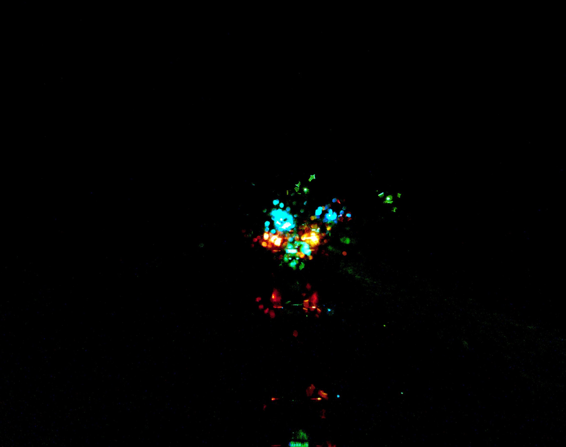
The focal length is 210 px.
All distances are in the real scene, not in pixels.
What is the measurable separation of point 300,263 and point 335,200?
1860cm

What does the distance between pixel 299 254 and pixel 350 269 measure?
1.73m

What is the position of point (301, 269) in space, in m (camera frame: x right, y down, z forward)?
(0.48, 1.59, 7.25)

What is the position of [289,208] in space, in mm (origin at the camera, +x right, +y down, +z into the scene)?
(570, -3202, 48838)

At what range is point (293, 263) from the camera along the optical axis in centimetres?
727

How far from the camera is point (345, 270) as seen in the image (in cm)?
657

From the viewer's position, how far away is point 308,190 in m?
48.1

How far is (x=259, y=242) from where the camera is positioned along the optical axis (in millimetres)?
19460

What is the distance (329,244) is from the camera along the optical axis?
14.8 metres

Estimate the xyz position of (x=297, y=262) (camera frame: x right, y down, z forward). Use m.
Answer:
(0.38, 1.37, 7.29)

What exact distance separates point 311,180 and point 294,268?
4478cm

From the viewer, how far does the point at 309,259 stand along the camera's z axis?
7.32 metres

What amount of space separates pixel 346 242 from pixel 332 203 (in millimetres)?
12497

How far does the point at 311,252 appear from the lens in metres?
7.36

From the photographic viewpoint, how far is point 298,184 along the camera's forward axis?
49.6 meters

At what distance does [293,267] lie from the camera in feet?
23.8
